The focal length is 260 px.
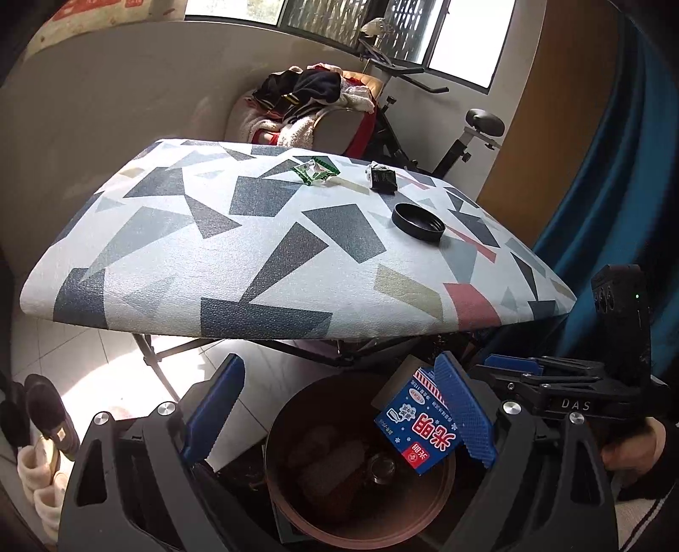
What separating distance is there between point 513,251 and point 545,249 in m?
0.365

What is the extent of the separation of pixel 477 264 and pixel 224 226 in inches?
14.99

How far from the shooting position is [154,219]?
271 millimetres

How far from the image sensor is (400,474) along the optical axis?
365mm

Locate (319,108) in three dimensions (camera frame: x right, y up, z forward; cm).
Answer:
(-7.2, 69.5, 87.6)

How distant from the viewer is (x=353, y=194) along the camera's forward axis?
466 millimetres

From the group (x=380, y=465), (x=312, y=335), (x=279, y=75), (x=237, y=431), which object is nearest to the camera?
(x=312, y=335)

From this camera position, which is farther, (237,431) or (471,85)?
(471,85)

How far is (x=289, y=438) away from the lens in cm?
34.5

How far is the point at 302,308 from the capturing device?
0.235 m

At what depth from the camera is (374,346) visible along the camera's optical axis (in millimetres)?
499

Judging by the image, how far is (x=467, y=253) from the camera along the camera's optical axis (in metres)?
0.405

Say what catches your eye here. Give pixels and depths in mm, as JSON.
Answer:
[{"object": "counter", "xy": [212, 276], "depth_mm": 232}]

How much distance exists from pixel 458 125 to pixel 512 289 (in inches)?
50.85

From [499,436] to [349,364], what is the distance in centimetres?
43.1

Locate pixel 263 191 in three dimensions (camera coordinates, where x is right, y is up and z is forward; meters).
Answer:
(-0.119, 0.147, 0.392)

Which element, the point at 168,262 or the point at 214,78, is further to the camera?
the point at 214,78

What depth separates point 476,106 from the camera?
1.067 metres
